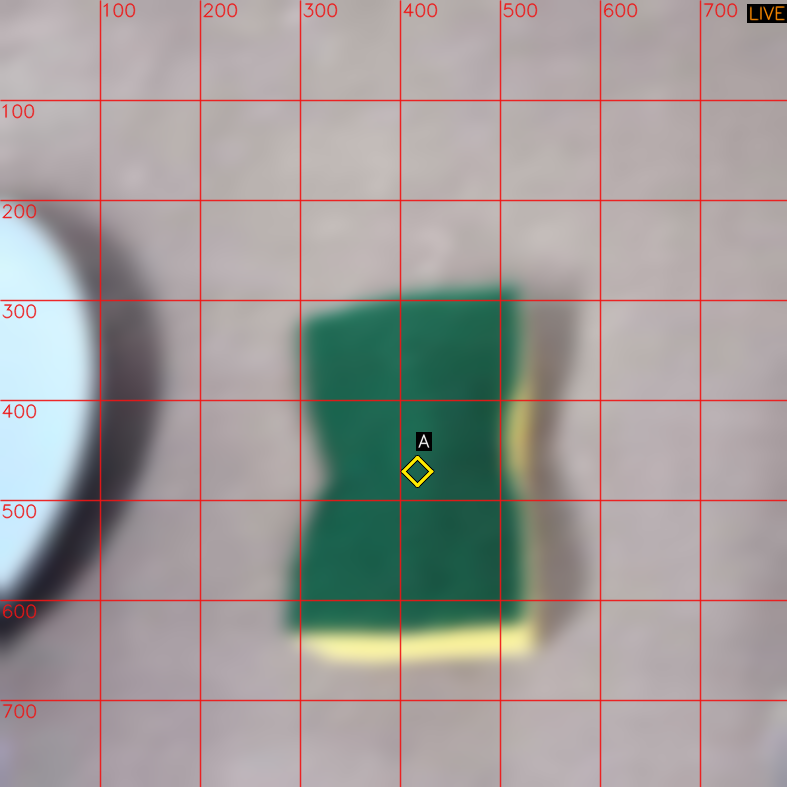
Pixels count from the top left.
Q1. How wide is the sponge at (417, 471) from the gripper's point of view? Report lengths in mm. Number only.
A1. 58

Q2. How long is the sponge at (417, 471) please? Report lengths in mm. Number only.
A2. 102

